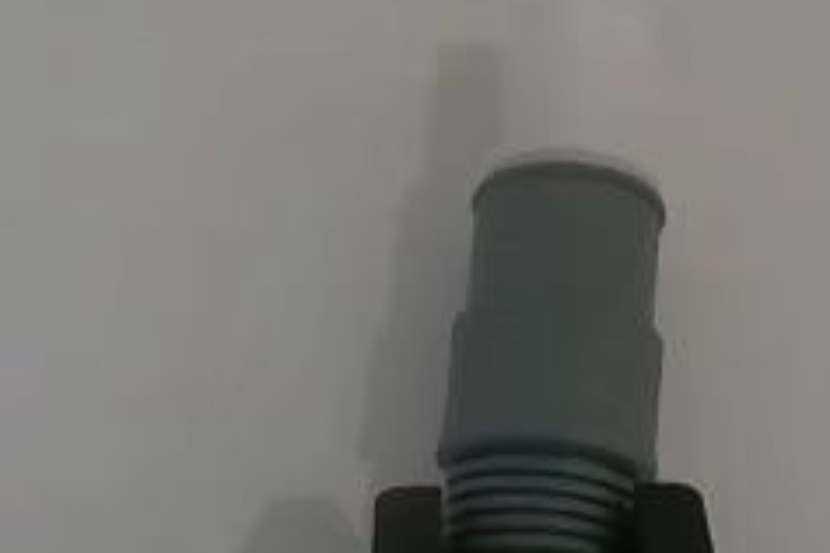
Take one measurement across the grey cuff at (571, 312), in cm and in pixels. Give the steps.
Real size ≈ 2.5 cm
Edge pixels: (462, 306), (654, 318)
Apparent size = √((654 − 462)² + (318 − 306)²) = 192 px
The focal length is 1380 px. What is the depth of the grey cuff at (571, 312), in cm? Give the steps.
Distance from the camera = focal length × real size / apparent size = 1380 × 2.5 / 192 = 18.0 cm
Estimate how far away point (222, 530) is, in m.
0.191
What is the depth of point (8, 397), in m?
0.192
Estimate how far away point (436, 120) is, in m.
0.217
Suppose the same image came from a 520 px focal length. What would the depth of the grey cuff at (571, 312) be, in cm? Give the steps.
Distance from the camera = focal length × real size / apparent size = 520 × 2.5 / 192 = 6.8 cm
